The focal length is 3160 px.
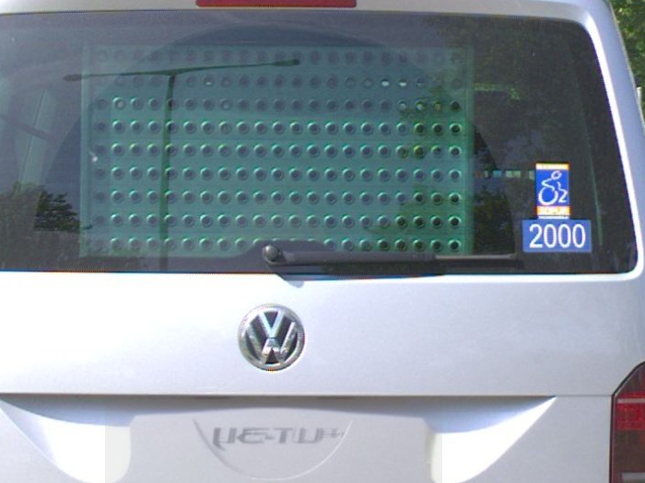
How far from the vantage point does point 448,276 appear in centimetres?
646

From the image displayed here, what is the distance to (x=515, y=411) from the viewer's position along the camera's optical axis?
645cm

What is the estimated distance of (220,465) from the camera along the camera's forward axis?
6601 millimetres

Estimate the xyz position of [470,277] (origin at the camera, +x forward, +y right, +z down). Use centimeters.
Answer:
(646, 30, 7)

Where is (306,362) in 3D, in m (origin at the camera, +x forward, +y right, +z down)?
(6.32, -0.03, 0.24)

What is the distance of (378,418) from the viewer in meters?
6.73

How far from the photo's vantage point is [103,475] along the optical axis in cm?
646

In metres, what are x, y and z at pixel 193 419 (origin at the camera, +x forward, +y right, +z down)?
(6.47, -0.26, 0.36)

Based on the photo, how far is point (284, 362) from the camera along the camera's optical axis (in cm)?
633

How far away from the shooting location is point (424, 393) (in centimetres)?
672

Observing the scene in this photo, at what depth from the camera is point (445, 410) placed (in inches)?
253

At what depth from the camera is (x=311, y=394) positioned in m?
6.69

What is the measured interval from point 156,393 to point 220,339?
0.38m
